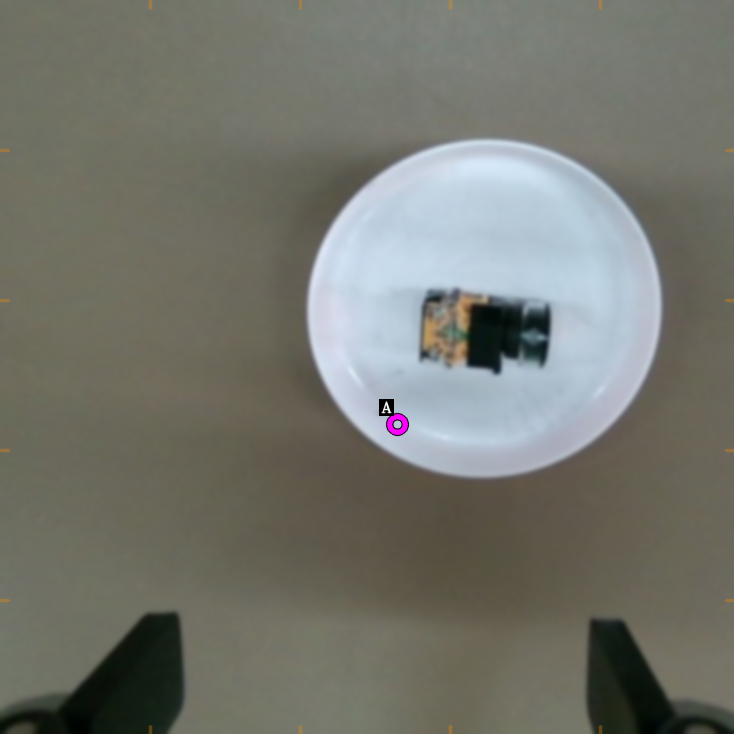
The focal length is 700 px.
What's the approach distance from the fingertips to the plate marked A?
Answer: 0.240 metres
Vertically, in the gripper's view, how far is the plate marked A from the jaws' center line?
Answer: 0.008 metres up
